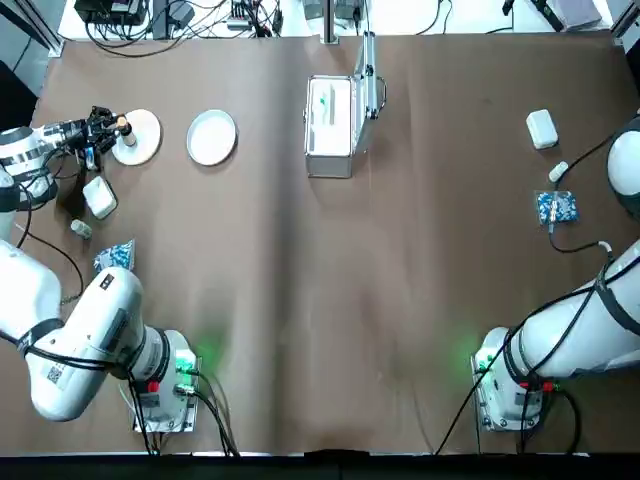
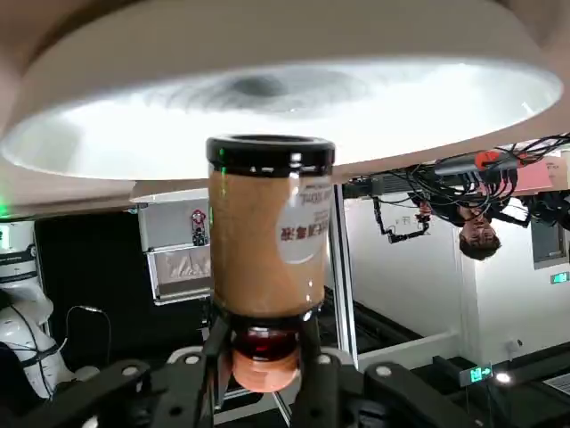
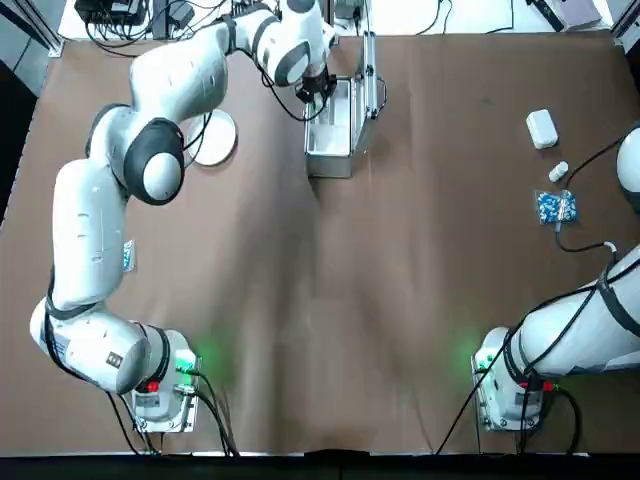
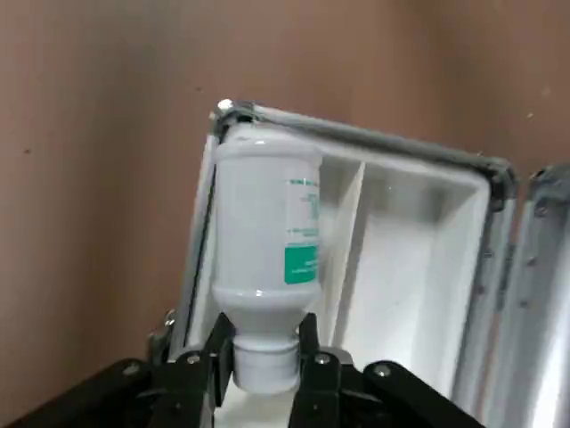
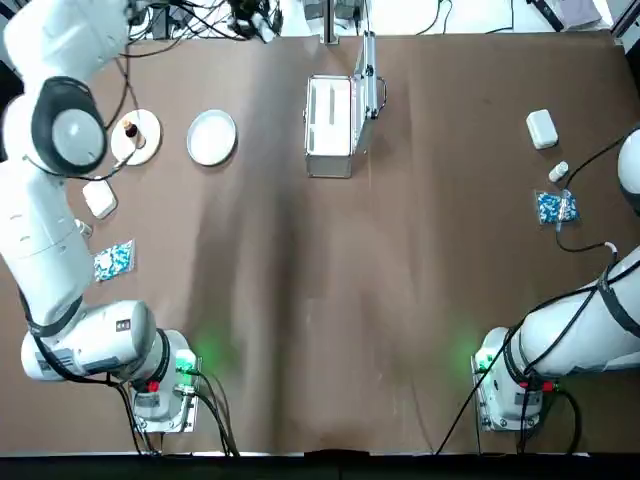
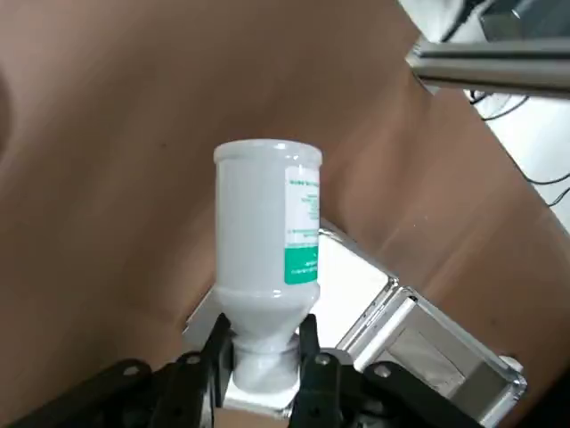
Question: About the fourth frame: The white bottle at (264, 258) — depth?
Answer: Somewhere near 12.9 cm.

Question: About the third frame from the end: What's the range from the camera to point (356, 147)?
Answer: The camera is 17.4 cm from point (356, 147).

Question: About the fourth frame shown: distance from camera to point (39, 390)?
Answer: It's 27.3 cm away.

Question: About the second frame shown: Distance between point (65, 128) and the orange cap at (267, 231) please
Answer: It's about 8.3 cm.

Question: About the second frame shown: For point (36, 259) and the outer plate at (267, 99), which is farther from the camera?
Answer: Point (36, 259), by depth.

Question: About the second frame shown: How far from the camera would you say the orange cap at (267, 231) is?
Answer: About 11.2 cm.

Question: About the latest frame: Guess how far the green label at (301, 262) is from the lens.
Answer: The green label at (301, 262) sits about 13.1 cm away.

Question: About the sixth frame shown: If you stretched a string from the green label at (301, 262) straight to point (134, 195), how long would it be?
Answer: That's roughly 32.1 cm.

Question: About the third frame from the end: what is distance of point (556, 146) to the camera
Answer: It's roughly 30.7 cm from the lens.

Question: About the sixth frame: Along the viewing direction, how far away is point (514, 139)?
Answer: The depth is 59.8 cm.

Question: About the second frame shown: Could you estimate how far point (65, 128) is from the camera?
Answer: 12.3 cm, roughly.

